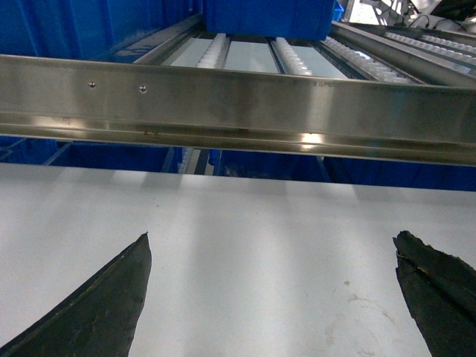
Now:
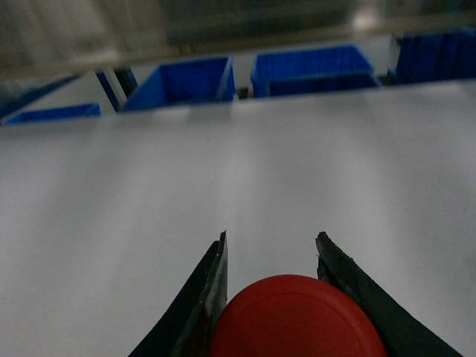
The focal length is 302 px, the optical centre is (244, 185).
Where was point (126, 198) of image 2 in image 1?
[79, 253]
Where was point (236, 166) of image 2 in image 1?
[177, 235]
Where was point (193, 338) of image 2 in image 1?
on the gripper
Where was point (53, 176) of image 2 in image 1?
[12, 223]
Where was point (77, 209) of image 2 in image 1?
[33, 258]
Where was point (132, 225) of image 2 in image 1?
[82, 278]
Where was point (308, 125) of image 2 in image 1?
[239, 204]
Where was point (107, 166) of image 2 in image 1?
[65, 220]
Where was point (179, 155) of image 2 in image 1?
[131, 217]
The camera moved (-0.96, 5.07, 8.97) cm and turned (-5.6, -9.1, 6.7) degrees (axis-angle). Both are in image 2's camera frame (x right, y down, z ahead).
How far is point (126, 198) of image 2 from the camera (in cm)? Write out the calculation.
In image 1: (79, 253)
Lens distortion: small
Corrected for the turn = (79, 253) rotated by (5.6, 9.1, -6.7) degrees = (145, 234)
Parallax in y = 234 - 198 = 36 px
Pixels from centre = 234 - 185 = 49 px
Depth = (focal length × move down - pixels from centre × move ahead) / parallax = (302 × 5.07 - 49 × 8.97) / 36 = (1531.14 - 439.53) / 36 = 1091.61 / 36 = 30.3 cm
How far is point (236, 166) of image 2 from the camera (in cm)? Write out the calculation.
In image 1: (177, 235)
Lens distortion: small
Corrected for the turn = (177, 235) rotated by (5.6, 9.1, -6.7) degrees = (231, 209)
Parallax in y = 209 - 166 = 43 px
Pixels from centre = 209 - 185 = 24 px
Depth = (focal length × move down - pixels from centre × move ahead) / parallax = (302 × 5.07 - 24 × 8.97) / 43 = (1531.14 - 215.28) / 43 = 1315.86 / 43 = 30.6 cm
